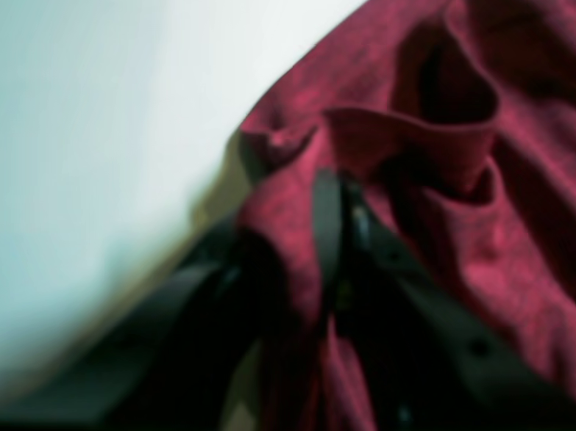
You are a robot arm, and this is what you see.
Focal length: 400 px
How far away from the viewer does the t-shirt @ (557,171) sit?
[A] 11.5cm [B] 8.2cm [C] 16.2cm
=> A
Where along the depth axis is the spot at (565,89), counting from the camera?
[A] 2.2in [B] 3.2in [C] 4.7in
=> C
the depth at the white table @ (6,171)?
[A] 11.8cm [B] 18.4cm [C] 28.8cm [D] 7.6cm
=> A
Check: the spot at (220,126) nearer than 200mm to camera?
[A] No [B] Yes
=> B
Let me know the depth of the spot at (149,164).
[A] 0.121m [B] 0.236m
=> A
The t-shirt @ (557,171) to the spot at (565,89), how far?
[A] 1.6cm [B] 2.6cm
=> B
